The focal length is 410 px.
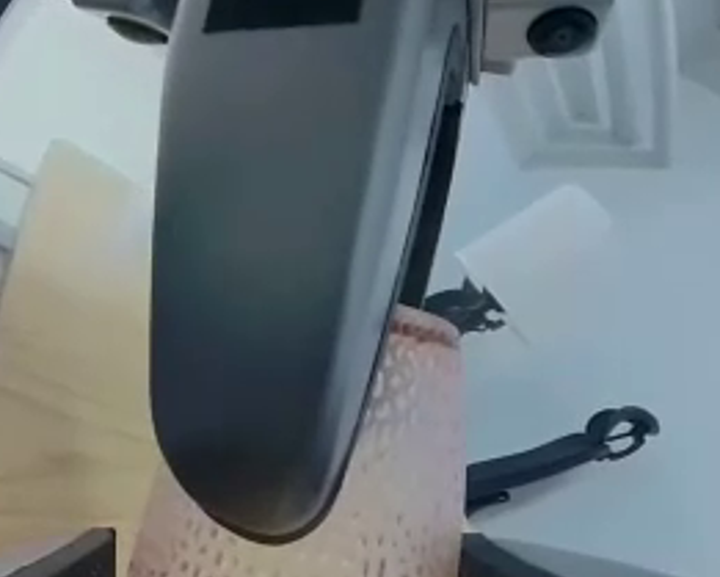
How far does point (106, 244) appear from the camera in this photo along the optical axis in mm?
297

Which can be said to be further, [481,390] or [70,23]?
[481,390]

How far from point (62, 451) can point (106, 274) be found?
15.6cm

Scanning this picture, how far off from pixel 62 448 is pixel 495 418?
5.061 ft

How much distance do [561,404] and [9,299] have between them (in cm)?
158.1

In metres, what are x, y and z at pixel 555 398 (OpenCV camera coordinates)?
(0.700, 0.372, 1.433)

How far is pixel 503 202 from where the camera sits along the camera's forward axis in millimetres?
1905

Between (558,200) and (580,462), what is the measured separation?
754 millimetres

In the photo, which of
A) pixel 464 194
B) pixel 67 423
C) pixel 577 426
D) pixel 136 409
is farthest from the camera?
pixel 464 194

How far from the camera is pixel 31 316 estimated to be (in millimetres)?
186

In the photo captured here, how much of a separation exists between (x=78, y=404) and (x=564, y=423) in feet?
5.02

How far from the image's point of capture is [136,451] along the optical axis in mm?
187

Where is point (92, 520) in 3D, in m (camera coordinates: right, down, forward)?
(-0.111, 0.099, 0.138)

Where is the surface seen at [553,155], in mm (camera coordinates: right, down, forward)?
(889, -605, 1887)

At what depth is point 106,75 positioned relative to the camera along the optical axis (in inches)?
46.17

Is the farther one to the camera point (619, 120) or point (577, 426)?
point (619, 120)

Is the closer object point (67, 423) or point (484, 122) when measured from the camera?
point (67, 423)

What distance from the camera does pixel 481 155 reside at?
1.81 m

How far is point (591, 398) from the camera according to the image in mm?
1376

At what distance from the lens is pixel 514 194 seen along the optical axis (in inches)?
74.61

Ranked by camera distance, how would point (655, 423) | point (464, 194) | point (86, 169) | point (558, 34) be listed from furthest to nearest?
point (464, 194) → point (655, 423) → point (86, 169) → point (558, 34)

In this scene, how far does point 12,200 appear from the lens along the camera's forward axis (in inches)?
44.51

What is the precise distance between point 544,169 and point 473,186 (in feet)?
1.12
